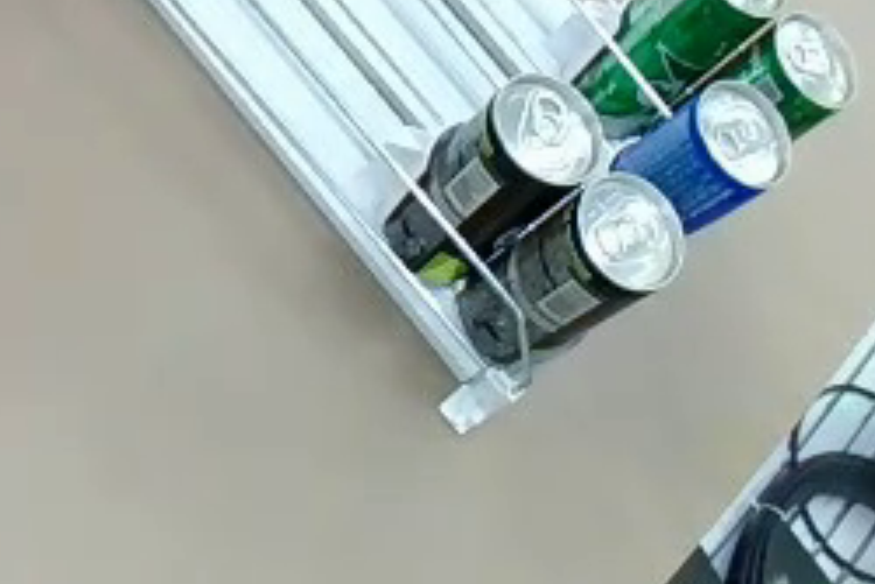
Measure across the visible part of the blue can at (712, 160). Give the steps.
Actual size ≈ 4.7 cm
Opposite edges: (677, 114), (743, 200)
Size in the image = √((743 - 677)² + (200 - 114)²) = 108 px
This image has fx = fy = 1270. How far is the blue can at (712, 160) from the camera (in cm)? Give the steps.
Depth = focal length · actual size / size in the image = 1270 · 4.7 / 108 = 55.3 cm
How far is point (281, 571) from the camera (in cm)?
53.8
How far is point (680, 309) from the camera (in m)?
0.66
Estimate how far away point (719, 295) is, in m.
0.68
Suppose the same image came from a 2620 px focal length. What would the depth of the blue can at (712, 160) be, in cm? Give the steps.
Depth = focal length · actual size / size in the image = 2620 · 4.7 / 108 = 114.0 cm
